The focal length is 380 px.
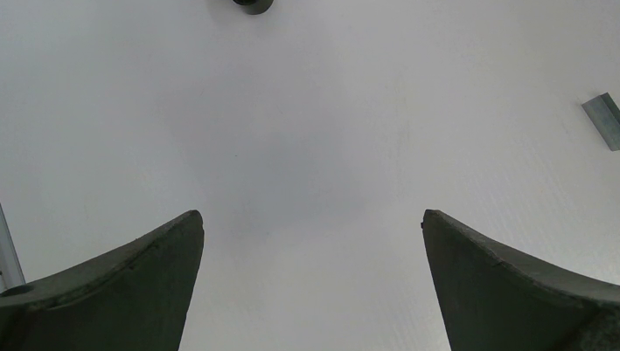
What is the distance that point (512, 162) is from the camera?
237mm

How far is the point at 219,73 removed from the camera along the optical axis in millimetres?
274

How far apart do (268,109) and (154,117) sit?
0.287 feet

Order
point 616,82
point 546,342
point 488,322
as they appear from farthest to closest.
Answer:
point 616,82 > point 488,322 > point 546,342

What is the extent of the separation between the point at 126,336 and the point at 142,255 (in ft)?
0.064

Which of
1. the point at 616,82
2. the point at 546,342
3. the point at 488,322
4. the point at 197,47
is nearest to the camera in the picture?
the point at 546,342

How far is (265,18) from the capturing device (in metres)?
0.272

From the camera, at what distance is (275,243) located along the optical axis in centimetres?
25.9

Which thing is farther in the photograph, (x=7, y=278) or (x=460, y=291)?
(x=7, y=278)

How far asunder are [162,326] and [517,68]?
0.812 ft

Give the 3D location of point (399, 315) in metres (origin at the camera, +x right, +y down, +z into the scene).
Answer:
(0.058, 0.091, 0.242)

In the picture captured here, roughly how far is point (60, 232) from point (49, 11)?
17.6 cm

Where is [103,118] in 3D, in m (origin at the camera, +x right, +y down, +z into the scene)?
(-0.156, -0.043, 0.288)

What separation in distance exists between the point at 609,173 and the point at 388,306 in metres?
0.160

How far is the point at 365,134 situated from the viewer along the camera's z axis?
0.254m

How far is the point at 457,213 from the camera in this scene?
0.788 ft

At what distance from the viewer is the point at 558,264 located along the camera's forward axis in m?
0.228

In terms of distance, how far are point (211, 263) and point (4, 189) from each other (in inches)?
7.12

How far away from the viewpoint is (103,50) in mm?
292

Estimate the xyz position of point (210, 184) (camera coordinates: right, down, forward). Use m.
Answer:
(-0.071, 0.007, 0.270)

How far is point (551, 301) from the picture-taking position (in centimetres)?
6.8

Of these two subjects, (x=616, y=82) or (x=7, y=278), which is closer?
(x=616, y=82)

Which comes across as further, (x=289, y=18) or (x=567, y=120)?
(x=289, y=18)
